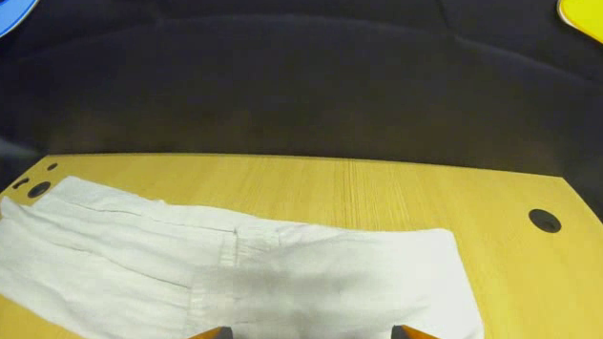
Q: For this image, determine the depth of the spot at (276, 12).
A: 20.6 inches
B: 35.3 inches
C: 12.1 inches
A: C
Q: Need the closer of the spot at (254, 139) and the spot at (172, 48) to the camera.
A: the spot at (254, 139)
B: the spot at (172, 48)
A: B
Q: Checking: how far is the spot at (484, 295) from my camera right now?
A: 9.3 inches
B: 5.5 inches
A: A
